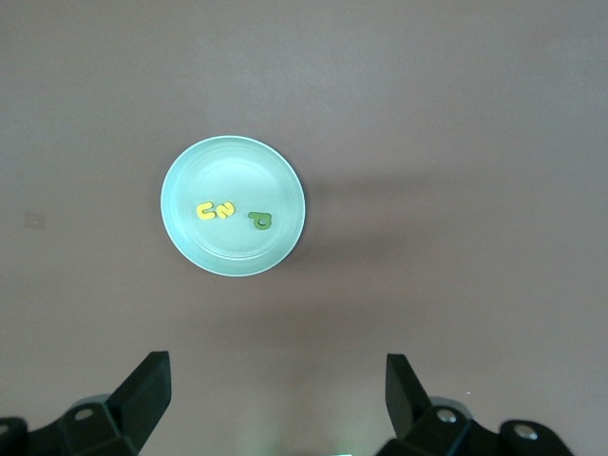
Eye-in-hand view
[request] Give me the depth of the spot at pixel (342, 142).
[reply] 507 mm
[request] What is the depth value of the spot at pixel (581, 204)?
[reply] 527 mm
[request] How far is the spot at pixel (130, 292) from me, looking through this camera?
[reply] 569 mm
